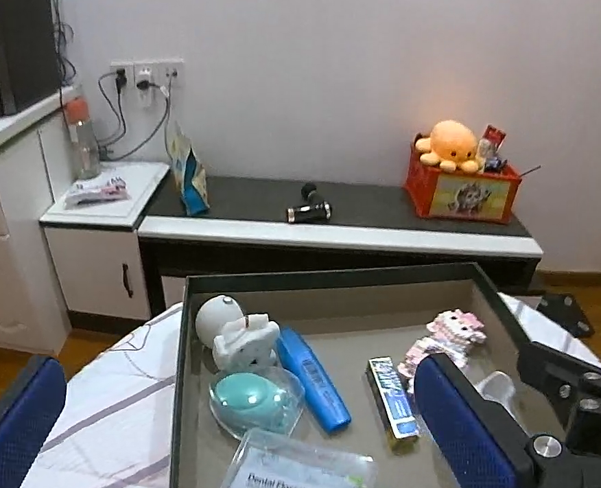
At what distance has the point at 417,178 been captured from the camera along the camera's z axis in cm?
126.9

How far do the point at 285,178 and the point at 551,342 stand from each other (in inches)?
43.75

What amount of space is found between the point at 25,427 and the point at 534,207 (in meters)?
1.717

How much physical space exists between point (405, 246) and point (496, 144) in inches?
21.43

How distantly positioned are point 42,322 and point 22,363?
18.4 cm

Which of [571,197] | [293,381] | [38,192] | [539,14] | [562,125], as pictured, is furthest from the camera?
[571,197]

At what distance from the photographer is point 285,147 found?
1.337 metres

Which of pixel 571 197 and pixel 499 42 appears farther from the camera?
pixel 571 197

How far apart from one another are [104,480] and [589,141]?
1.759m

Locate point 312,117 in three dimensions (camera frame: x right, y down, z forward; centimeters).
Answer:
(4.4, -39.6, 128.8)

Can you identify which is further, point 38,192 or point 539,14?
point 539,14

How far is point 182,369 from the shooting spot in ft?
0.905

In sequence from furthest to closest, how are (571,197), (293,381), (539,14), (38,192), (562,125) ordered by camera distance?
1. (571,197)
2. (562,125)
3. (539,14)
4. (38,192)
5. (293,381)

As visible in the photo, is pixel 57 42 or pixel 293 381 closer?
pixel 293 381

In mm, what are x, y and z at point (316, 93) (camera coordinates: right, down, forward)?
(59, -462, 1248)

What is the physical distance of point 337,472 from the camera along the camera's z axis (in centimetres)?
23.6

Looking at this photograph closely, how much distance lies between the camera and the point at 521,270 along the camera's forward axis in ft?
3.832

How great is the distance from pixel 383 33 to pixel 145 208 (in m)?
0.877

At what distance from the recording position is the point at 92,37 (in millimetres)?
1109

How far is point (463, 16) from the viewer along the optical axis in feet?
3.661

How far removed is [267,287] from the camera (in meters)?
0.368

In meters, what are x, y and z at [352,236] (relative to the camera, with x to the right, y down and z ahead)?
(0.138, -0.020, 1.119)

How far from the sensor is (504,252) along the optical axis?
1113mm
